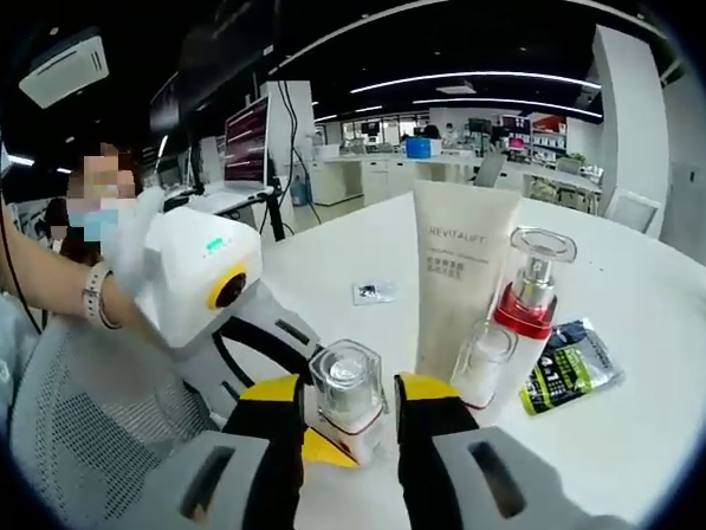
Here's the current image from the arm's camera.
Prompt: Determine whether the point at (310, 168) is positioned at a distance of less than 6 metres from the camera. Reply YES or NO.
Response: YES.

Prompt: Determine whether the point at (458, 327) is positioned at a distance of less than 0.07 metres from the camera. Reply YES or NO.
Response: NO.

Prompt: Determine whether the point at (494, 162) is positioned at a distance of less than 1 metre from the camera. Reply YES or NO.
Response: NO.

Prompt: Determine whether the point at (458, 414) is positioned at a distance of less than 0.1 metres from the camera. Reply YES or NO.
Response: YES.

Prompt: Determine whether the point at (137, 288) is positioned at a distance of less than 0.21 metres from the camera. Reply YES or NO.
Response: YES.

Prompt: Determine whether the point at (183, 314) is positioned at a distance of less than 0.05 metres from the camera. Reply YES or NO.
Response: NO.

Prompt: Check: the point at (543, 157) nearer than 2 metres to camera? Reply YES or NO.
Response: NO.

